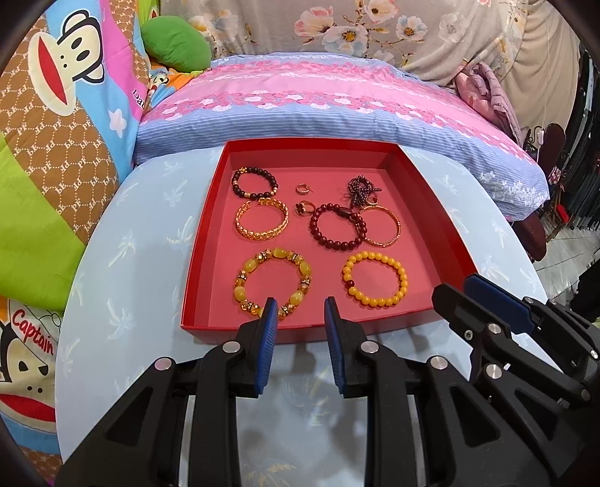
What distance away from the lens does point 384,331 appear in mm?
177

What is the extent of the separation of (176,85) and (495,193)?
97.2 cm

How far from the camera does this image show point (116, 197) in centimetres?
28.1

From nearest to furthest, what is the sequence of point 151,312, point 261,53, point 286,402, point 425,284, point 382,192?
point 286,402 < point 151,312 < point 425,284 < point 382,192 < point 261,53

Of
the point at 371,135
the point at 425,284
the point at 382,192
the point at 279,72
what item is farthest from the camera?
the point at 279,72

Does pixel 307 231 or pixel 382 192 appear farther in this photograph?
pixel 382 192

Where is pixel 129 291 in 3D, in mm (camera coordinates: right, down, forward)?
(-179, 50, 191)

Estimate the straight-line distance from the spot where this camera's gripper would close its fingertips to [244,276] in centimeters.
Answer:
8.8

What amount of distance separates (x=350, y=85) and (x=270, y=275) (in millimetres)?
619

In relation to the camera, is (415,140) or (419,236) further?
(415,140)

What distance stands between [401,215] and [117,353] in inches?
13.87

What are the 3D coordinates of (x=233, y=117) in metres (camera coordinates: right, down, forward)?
(-0.123, -0.233, 0.369)

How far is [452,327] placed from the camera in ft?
0.307

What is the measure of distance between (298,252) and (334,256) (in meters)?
0.036

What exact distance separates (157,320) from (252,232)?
13.2 centimetres

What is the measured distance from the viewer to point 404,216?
26.7 cm

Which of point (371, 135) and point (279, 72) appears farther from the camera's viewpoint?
point (279, 72)

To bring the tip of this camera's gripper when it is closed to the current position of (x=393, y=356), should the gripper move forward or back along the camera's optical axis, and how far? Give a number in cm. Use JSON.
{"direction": "back", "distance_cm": 6.0}

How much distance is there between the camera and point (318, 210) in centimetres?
25.9

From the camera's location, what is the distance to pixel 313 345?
0.578 ft

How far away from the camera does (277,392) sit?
0.495 feet

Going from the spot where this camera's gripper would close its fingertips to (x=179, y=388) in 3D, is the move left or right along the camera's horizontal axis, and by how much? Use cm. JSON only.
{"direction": "left", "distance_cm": 4.3}

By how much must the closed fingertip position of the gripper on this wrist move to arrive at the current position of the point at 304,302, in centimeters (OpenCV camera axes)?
(0.4, 1.7, 6.6)

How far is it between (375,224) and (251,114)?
0.989ft

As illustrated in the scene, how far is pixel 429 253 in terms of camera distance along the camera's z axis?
23.3cm

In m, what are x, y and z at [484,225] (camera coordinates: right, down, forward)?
(0.282, -0.027, 0.270)

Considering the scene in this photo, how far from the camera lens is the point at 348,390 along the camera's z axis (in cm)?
6.5
